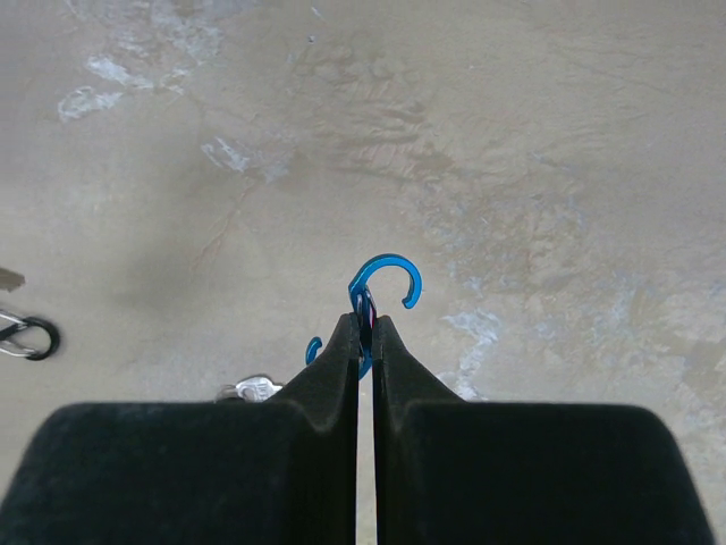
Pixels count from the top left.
What's the z-distance of pixel (490, 258) from the camera (inches)? Answer in a sentence. It's about 9.4 inches away.
What is the depth value of pixel (506, 78) (inches)? Tell me briefly. Depth: 8.9 inches.
What distance separates pixel (703, 394) from the camera (inches)? Answer in a sentence. That's 10.0 inches.
Given pixel (606, 81) and pixel (337, 371), return the one closer to the camera. Answer in a sentence. Pixel (337, 371) sits closer.
How far back from the lens is pixel (379, 176) (inches)? Tell me briefly. Roughly 9.1 inches.
Along the viewing direction, how far away is pixel (261, 343) (inches)? Tell me briefly. Looks like 9.6 inches.
